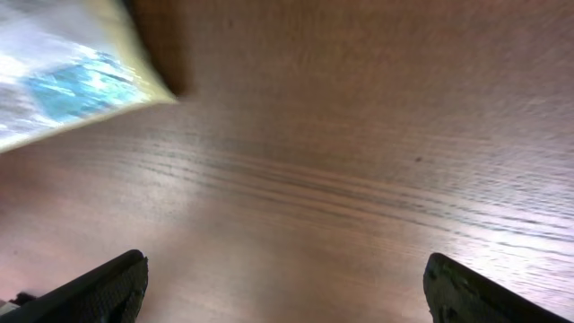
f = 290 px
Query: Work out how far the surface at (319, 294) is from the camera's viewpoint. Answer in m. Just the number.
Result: 0.269
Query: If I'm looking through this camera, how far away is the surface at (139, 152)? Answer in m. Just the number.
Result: 0.268
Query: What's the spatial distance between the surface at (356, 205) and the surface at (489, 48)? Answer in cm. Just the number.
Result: 12.3
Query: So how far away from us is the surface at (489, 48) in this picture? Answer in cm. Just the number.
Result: 14.8
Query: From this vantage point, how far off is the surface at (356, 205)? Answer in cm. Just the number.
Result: 21.4
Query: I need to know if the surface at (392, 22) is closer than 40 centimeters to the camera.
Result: yes
